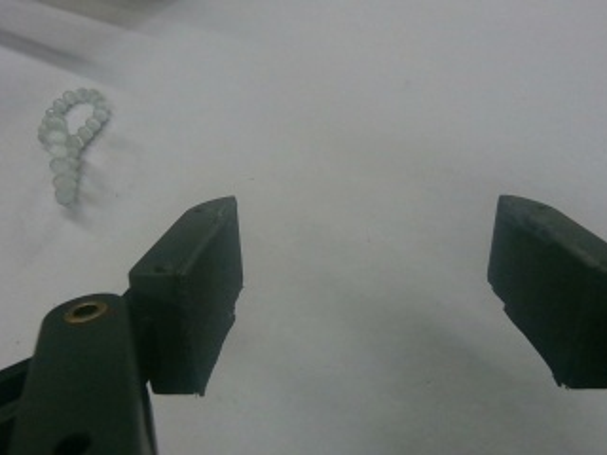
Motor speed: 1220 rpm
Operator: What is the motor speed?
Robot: The motor speed is 1220 rpm.
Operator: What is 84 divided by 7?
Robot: It's 12.
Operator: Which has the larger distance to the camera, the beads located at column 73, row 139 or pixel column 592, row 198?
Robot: The beads located at column 73, row 139 is further.
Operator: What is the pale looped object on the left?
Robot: It is a short string of pale beads.
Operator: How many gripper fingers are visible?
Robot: Two gripper fingers are visible.
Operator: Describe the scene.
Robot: Dark gripper fingers reach in from the left and right over a plain, pale surface. A small looped string of pale beads lies toward the upper left. The space between the fingers is empty.
